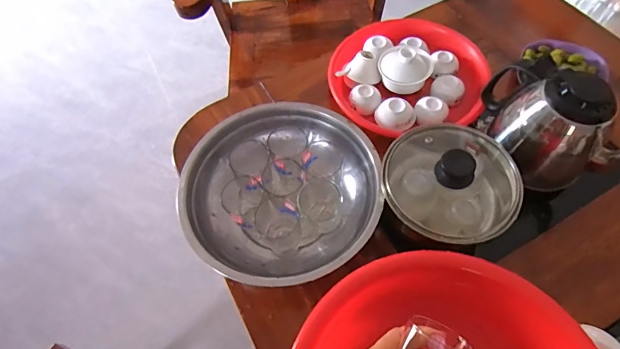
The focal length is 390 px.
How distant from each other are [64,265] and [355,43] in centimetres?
126.2

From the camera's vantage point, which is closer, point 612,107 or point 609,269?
point 612,107

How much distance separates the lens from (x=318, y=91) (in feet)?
2.213

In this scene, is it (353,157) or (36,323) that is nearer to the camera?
(353,157)

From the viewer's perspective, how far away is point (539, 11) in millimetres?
732

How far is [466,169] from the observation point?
440 millimetres

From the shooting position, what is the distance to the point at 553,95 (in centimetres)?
46.1

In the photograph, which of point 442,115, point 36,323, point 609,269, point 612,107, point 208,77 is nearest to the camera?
point 612,107

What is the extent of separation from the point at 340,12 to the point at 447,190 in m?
0.978

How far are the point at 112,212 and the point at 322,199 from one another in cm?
115.1

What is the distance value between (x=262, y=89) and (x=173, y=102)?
1114 millimetres

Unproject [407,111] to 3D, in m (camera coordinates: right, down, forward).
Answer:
(0.149, -0.096, 0.593)

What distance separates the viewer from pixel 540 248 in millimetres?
508

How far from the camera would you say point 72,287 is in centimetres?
129.2

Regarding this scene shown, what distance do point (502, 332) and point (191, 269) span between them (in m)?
1.010

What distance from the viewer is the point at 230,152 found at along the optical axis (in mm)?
563

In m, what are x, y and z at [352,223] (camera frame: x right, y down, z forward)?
(0.056, 0.065, 0.513)

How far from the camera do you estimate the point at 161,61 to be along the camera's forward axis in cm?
180.6

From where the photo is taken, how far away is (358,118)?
618 mm

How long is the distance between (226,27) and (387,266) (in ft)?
3.497

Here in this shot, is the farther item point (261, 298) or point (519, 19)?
point (519, 19)

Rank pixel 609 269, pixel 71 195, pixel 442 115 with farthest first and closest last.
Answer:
pixel 71 195, pixel 442 115, pixel 609 269

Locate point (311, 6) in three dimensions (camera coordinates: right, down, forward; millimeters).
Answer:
(5, -568, 1312)
